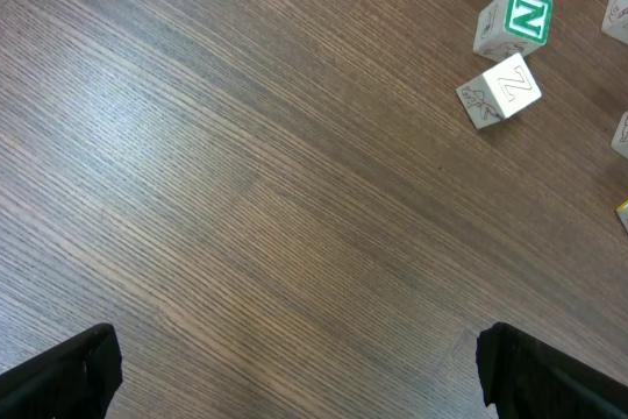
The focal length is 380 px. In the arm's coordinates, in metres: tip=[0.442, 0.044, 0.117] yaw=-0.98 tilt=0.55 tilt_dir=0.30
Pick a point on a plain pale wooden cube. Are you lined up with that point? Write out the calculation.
Plain pale wooden cube: pixel (502, 91)
Spot straight below the gripper: (265, 281)
Offset right in the image: about 0.137 m
Offset up in the image: about 0.116 m
Image right, in the arm's axes = (cos(yaw), sin(yaw)) = (cos(-0.98), sin(-0.98)) = (0.557, -0.830)
Image up, in the arm's axes = (-sin(yaw), cos(yaw)) = (0.830, 0.557)
Move = offset right * image right + offset up * image up = 0.137 * (0.557, -0.830) + 0.116 * (0.830, 0.557) = (0.173, -0.049) m
New position = tip + move = (0.442, 0.044) + (0.173, -0.049) = (0.615, -0.005) m
Length of the move = sqrt(0.173^2 + (-0.049)^2) = 0.180 m
Lined up (within 0.02 m)? 0.180 >= 0.02, so no
